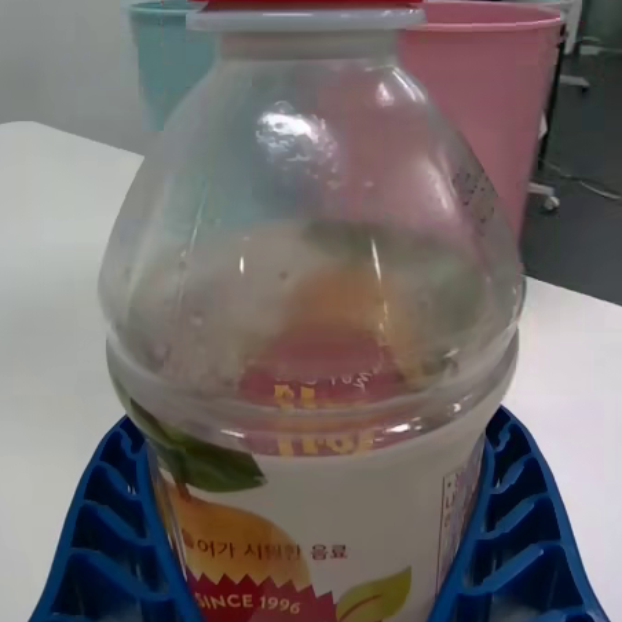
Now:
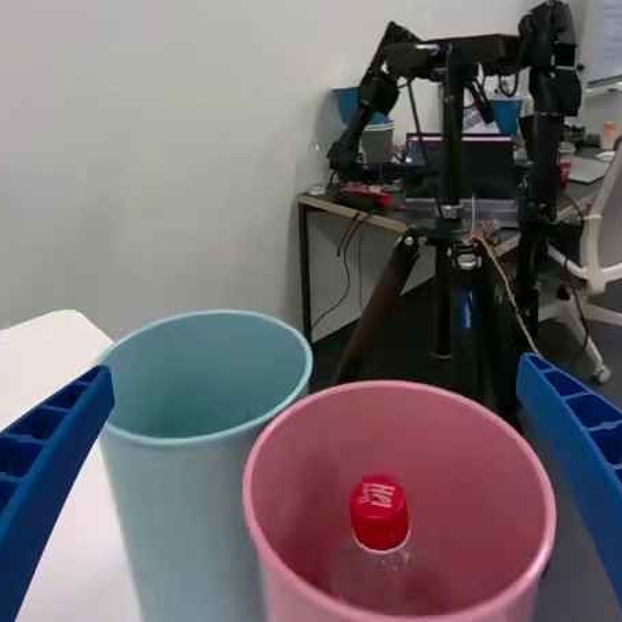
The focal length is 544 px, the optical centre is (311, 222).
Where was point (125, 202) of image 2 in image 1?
[54, 59]
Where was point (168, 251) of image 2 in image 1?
[102, 115]
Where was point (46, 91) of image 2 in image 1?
out of view
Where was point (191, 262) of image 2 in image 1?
[127, 129]
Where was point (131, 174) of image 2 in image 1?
[58, 27]
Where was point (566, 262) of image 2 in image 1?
hidden
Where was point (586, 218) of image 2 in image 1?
hidden
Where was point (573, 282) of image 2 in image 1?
hidden
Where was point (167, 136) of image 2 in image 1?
out of view
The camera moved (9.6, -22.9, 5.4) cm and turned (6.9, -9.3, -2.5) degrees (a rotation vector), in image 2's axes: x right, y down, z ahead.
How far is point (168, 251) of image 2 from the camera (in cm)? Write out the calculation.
Same point in image 1: (102, 115)
Lens distortion: small
Corrected for the turn = (102, 115) rotated by (-6.9, 9.3, 2.5) degrees = (204, 179)
Shift in y = 179 - 251 = -72 px
Pixels from centre = 179 - 222 = -43 px
Depth = (focal length * move down - pixels from centre * move ahead) / shift = (544 * (-22.9) - (-43) * 5.4) / (-72) = (-12457.6 - (-232.2)) / (-72) = -12225.4 / (-72) = 169.8 cm
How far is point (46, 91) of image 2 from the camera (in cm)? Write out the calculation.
Same point in image 1: out of view, so can't triangulate
Estimated depth: about 134.2 cm
